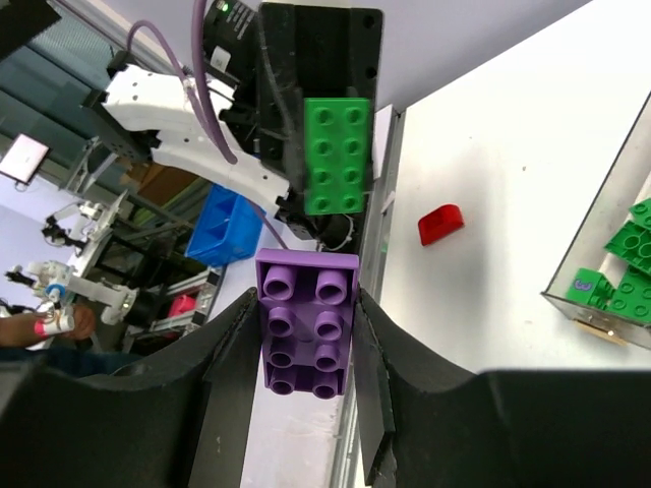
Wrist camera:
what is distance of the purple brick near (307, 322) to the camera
13.4 cm
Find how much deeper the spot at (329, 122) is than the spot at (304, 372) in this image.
6.0 cm
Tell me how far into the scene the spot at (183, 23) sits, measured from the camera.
75.2 cm
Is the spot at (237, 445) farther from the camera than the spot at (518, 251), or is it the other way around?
the spot at (518, 251)
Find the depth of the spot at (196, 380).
7.9 cm
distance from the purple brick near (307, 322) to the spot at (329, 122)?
11.9 cm
